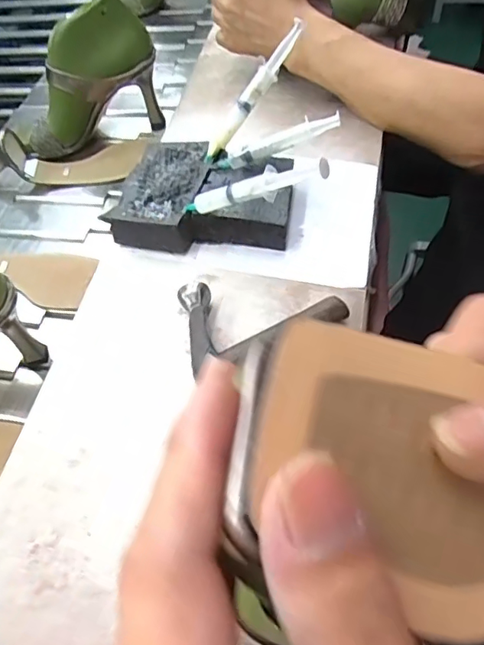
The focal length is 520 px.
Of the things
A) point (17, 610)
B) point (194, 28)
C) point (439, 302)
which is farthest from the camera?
point (194, 28)

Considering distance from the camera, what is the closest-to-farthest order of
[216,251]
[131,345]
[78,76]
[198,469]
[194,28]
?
[198,469], [131,345], [216,251], [78,76], [194,28]

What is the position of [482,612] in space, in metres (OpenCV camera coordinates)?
(0.064, 0.078, 0.133)

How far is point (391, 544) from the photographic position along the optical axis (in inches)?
4.84

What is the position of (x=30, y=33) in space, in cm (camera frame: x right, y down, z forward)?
(-37.3, -50.3, 95.8)

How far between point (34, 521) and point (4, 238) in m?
0.40

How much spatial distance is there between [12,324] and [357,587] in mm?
445

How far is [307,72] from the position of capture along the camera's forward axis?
2.005ft

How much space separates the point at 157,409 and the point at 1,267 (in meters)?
0.31

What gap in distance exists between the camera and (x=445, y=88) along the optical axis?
54.1 cm

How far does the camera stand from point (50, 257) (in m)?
0.60

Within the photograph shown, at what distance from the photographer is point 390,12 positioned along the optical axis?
679 mm

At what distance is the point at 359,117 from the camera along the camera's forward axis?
612 millimetres

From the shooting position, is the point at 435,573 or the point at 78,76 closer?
the point at 435,573

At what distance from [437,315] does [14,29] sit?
910 millimetres

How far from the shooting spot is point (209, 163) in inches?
20.74

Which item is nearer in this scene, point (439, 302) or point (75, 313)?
point (75, 313)

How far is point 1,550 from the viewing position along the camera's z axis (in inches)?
13.32

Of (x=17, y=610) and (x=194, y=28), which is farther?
(x=194, y=28)

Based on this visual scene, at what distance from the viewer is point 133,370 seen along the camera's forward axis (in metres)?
0.43

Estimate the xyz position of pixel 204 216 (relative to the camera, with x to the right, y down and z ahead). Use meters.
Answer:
(-0.035, -0.094, 0.484)

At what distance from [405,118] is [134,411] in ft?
1.35

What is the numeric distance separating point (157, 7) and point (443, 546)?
1.07m
